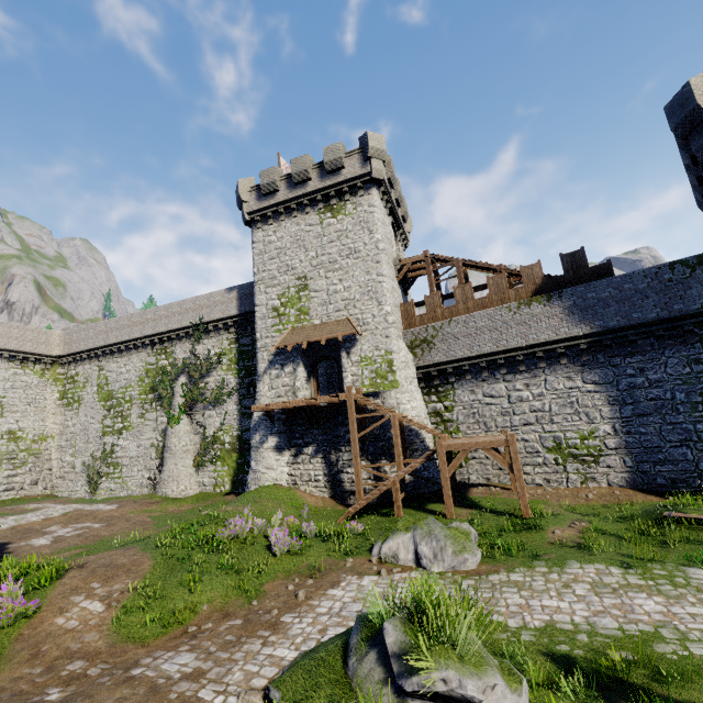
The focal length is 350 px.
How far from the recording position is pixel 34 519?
22.4m

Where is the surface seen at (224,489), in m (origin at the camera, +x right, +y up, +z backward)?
(-9.66, -10.50, -26.77)

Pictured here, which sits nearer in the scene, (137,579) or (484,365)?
(137,579)

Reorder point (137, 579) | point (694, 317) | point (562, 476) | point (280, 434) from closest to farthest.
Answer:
point (137, 579), point (694, 317), point (562, 476), point (280, 434)

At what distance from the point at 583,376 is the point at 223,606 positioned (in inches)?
724

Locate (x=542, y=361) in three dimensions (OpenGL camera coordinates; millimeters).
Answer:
(10285, -563, -18969)

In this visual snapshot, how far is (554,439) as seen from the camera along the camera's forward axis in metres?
18.3

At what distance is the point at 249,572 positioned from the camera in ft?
37.0

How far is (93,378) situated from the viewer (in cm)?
3359

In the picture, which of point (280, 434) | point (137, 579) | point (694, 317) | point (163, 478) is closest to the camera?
point (137, 579)

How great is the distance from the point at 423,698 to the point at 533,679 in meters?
2.21

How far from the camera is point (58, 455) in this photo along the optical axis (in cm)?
3338

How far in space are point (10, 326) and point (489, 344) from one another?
4060cm

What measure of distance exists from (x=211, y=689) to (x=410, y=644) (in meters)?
3.97

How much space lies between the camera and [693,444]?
1538 cm

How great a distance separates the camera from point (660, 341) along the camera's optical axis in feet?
53.5

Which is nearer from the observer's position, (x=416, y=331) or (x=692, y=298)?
(x=692, y=298)

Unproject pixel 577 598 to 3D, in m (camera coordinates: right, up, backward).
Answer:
(5.36, -5.86, -8.35)

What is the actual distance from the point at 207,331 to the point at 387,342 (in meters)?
16.9

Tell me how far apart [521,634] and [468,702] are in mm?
3464

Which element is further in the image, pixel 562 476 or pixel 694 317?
pixel 562 476

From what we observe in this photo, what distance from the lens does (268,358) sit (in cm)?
2395

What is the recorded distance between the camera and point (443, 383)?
22047 mm
